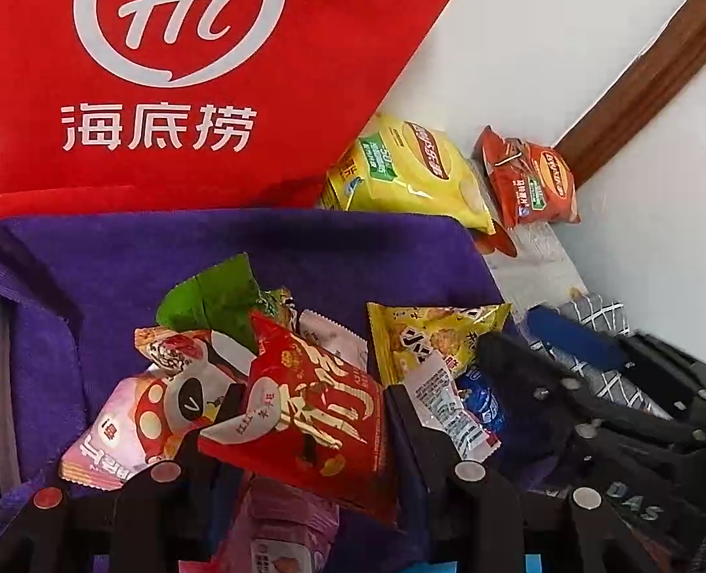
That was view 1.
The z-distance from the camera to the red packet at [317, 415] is 9.0 centimeters.
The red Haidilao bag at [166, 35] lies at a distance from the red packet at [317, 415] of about 15.0 centimeters.
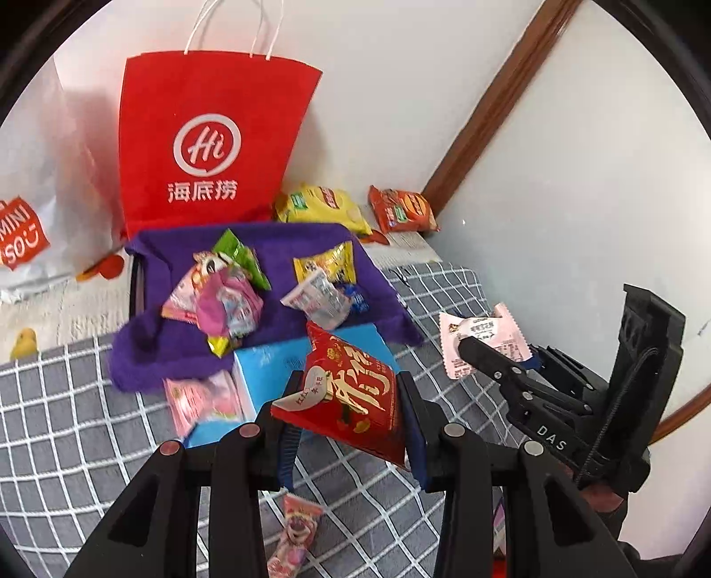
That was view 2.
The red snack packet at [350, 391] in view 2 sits 9.2 centimeters from the camera.
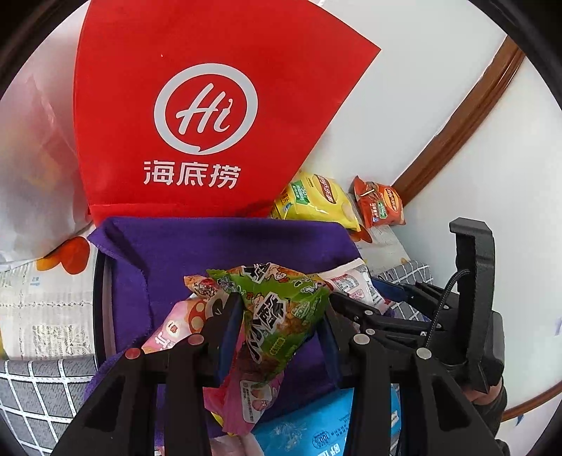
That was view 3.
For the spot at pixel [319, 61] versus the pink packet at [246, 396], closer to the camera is the pink packet at [246, 396].
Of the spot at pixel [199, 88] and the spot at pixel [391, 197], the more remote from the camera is the spot at pixel [391, 197].
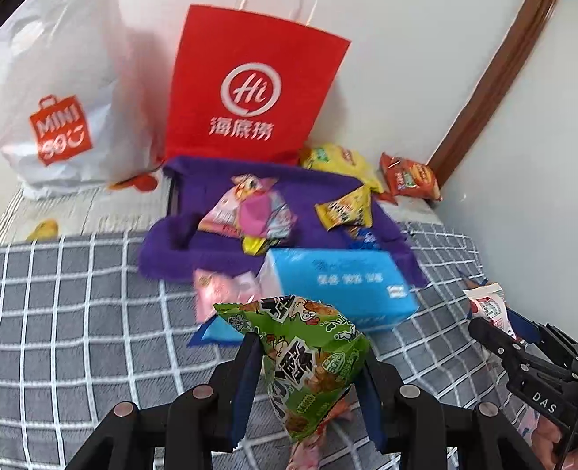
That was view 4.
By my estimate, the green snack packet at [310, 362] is 9.2 centimeters from the camera.
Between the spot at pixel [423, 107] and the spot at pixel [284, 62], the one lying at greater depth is the spot at pixel [423, 107].
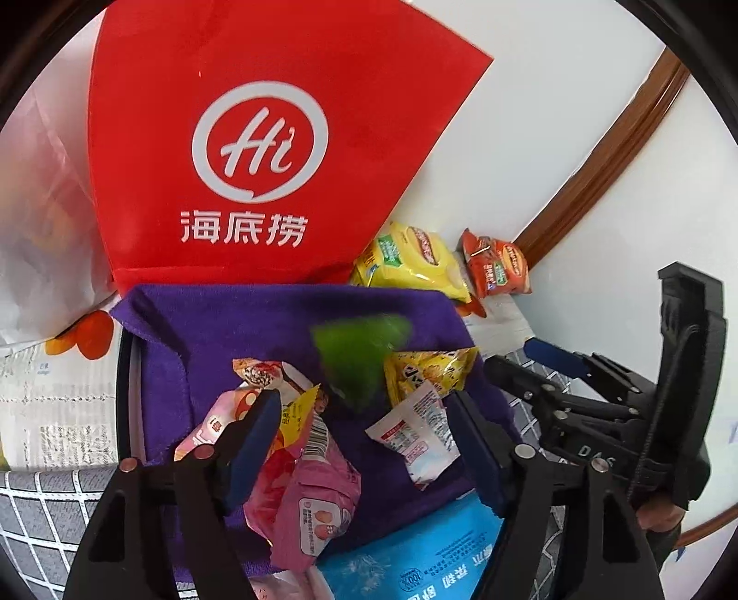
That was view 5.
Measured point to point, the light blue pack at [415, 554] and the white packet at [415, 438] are 9.7 centimeters apart.
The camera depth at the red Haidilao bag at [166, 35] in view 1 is 12.5 centimeters.
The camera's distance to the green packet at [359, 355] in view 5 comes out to 26.6 centimeters.
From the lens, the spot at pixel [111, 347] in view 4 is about 19.3 centimeters away.
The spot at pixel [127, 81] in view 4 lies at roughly 27.2 centimeters from the camera.
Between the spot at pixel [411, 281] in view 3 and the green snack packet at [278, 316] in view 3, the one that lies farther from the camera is the spot at pixel [411, 281] in view 3.
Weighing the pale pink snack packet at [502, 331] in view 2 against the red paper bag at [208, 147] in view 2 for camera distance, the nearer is the pale pink snack packet.
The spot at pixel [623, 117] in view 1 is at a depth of 45.2 centimeters.
